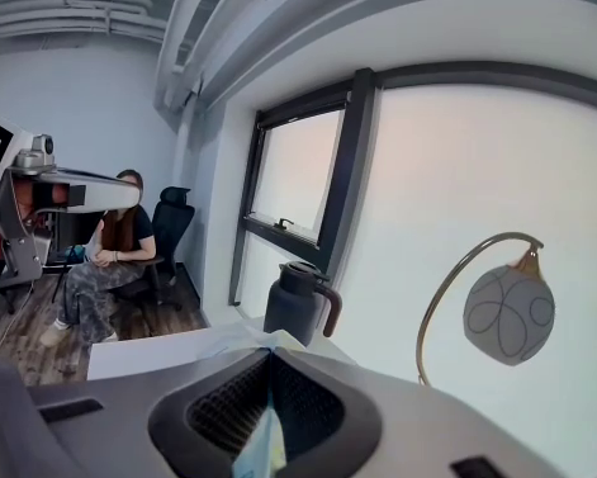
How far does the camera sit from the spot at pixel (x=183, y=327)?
Around 1.31 m.
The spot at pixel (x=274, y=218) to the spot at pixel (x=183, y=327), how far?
Around 1.18 m.
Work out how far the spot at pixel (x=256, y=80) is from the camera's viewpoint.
Around 0.92 m.
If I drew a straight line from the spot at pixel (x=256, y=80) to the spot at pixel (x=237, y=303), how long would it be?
Around 1.78 m.
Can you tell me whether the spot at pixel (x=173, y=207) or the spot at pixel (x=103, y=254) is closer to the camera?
The spot at pixel (x=103, y=254).
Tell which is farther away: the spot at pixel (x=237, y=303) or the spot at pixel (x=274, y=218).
The spot at pixel (x=237, y=303).
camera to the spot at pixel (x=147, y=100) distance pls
Around 1.49 m.
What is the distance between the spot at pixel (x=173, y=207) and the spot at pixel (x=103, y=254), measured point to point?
Around 0.77 m.
